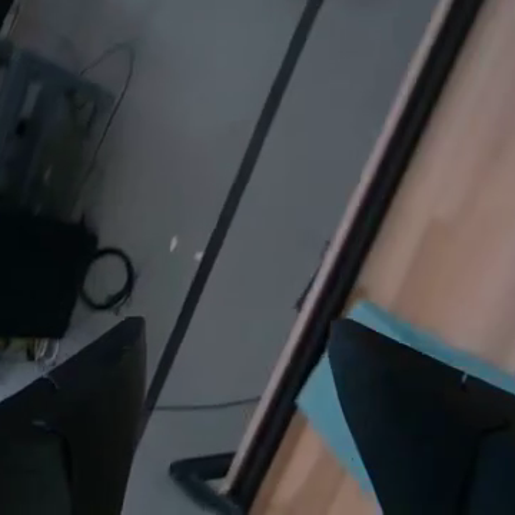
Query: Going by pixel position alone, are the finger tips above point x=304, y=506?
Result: Yes
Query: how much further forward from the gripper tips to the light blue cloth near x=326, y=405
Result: 25.3 centimeters
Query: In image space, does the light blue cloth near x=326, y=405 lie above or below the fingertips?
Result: Below
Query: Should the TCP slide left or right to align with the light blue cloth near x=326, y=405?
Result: Right
